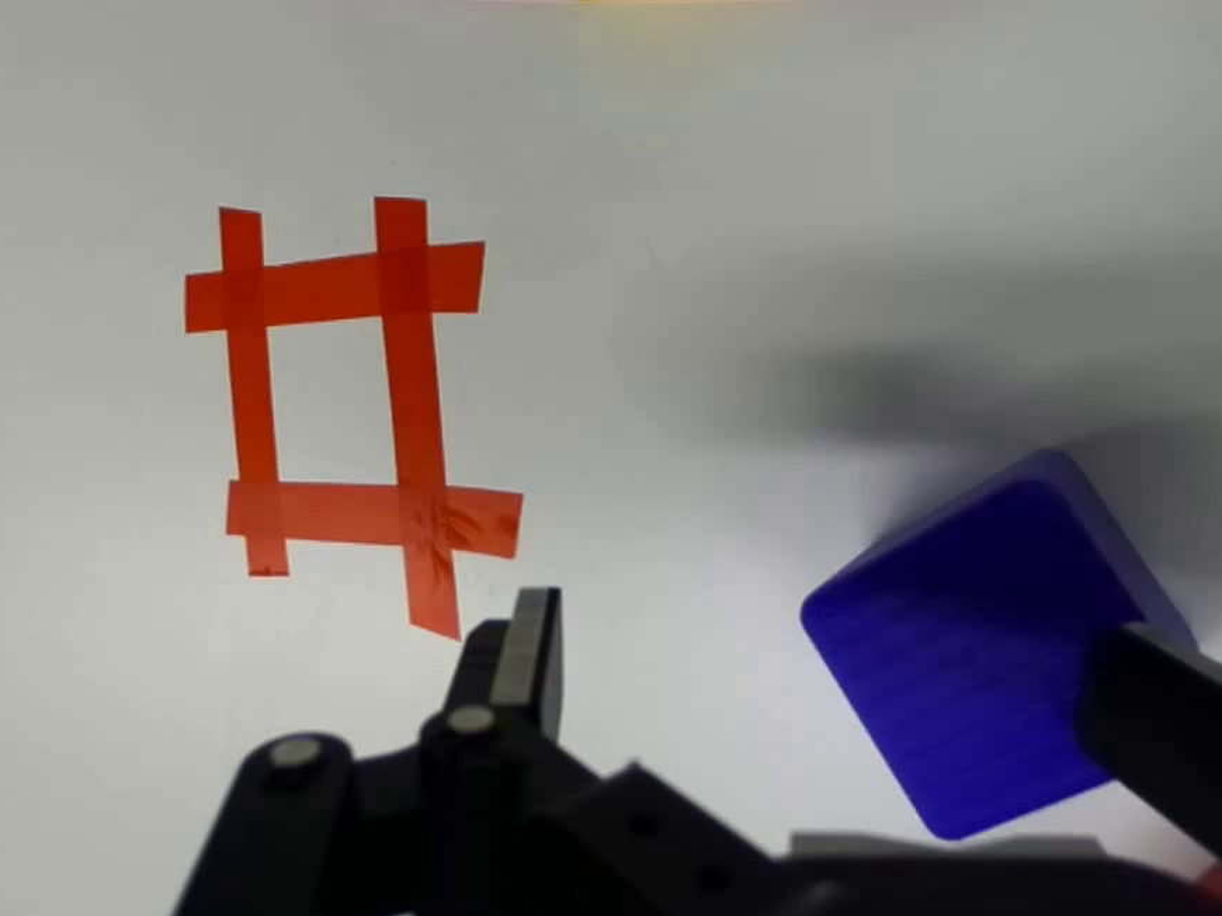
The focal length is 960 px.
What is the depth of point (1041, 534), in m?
0.16
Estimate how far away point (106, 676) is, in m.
0.36
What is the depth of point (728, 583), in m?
0.23
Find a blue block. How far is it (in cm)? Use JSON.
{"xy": [955, 662], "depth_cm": 16.4}
